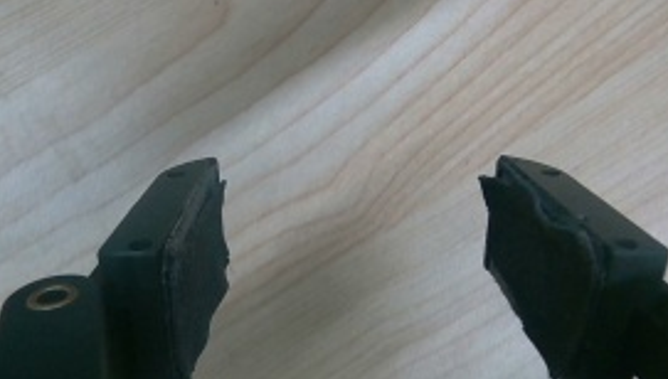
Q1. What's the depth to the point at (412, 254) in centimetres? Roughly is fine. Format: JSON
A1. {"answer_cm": 14}

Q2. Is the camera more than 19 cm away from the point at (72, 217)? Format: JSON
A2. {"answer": false}

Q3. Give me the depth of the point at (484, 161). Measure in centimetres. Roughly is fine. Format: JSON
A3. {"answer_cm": 15}

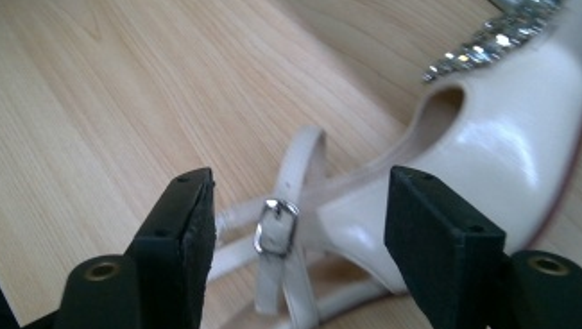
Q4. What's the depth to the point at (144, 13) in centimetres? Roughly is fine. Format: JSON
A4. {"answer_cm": 24}

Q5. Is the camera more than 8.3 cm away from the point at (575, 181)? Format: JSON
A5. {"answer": true}

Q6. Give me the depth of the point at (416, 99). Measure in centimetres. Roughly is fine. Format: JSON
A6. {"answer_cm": 21}

